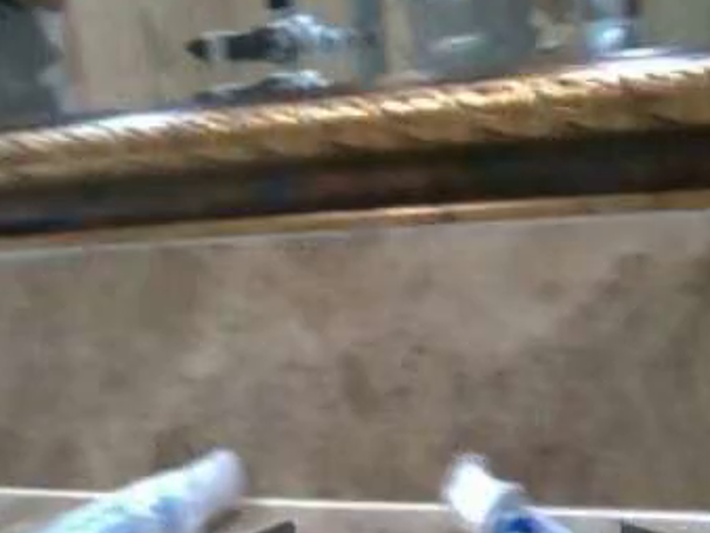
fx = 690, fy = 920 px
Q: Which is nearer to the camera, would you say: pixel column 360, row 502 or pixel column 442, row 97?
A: Pixel column 442, row 97
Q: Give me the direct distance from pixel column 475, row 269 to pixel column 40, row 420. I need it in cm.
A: About 29.4cm
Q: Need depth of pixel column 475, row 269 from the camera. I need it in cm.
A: About 35.9cm
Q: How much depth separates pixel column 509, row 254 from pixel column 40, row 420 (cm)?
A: About 10.7cm
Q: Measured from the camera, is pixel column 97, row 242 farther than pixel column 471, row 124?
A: Yes
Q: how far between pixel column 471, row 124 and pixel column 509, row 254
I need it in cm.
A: About 5.5cm
